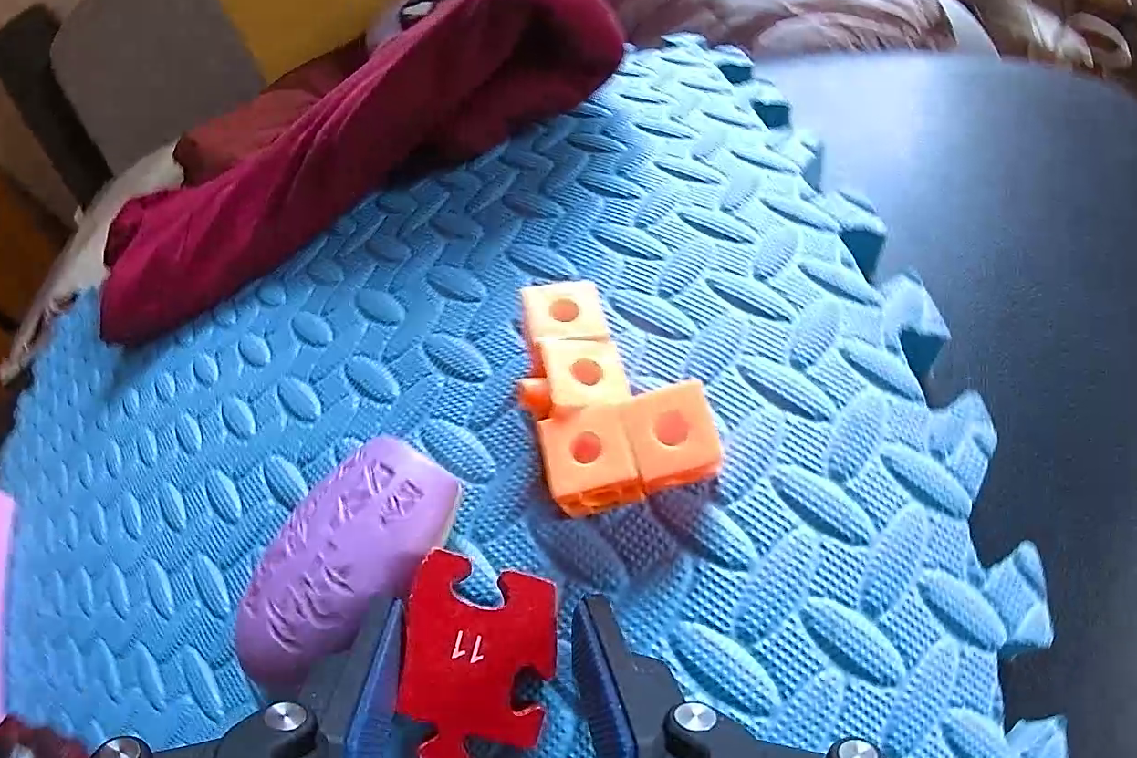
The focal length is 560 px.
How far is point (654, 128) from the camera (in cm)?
19.9
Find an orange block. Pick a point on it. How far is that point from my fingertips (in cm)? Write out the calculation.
Where the fingertips would meet: at (492, 614), depth: about 12.9 cm
Orange block: at (674, 443), depth: about 11.6 cm
Ahead = object depth - fingertip depth = 11.6 - 12.9 = -1.3 cm
Right of the fingertips: about 3.9 cm
Down from the fingertips: about -4.0 cm
Straight-line distance = sqrt(ahead^2 + right^2 + down^2) = sqrt((-1.3)^2 + 3.9^2 + (-4.0)^2) = 5.7 cm
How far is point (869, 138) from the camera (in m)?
0.16
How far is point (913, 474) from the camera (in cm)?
10.9
